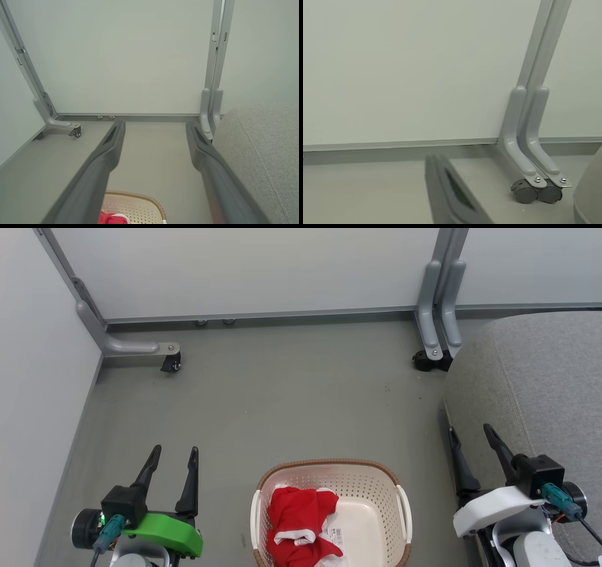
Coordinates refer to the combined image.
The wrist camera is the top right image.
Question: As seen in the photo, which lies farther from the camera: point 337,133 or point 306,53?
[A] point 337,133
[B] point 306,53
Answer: [A] point 337,133

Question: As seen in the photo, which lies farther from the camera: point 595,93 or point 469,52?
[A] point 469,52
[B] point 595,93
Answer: [B] point 595,93

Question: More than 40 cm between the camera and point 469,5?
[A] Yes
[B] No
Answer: [A] Yes

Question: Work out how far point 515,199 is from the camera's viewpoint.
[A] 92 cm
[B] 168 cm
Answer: [A] 92 cm

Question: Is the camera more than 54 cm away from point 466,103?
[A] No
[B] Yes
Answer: [B] Yes

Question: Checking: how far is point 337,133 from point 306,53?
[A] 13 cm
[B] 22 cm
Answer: [B] 22 cm

